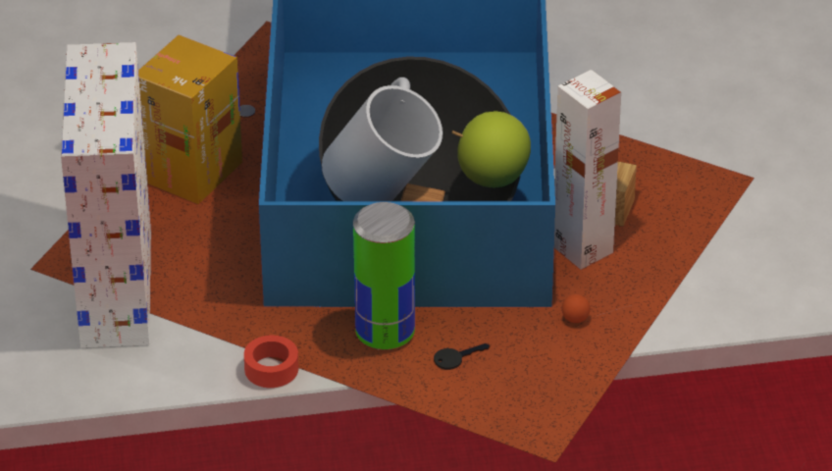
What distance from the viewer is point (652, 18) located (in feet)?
9.96

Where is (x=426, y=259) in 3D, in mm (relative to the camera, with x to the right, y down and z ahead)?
(9, 21, 2668)

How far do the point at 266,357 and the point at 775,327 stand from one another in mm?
456

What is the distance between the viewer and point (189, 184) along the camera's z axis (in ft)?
9.20

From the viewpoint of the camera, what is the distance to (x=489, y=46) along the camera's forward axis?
2.98 meters

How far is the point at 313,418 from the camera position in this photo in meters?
3.67

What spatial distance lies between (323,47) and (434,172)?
24.5 centimetres

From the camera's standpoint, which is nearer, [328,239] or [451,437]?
[328,239]

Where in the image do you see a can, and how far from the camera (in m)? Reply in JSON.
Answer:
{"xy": [384, 276], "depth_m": 2.599}

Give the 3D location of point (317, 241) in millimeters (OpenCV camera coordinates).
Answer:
(-87, 6, 2655)

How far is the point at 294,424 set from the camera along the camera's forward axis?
3658 mm

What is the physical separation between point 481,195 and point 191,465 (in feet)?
3.08

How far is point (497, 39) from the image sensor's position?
2977 millimetres

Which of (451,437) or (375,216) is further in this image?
(451,437)

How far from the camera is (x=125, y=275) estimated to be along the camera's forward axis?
2.61 metres

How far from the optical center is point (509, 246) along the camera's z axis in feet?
8.72

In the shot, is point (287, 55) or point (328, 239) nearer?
point (328, 239)

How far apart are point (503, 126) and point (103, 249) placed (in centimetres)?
38.4
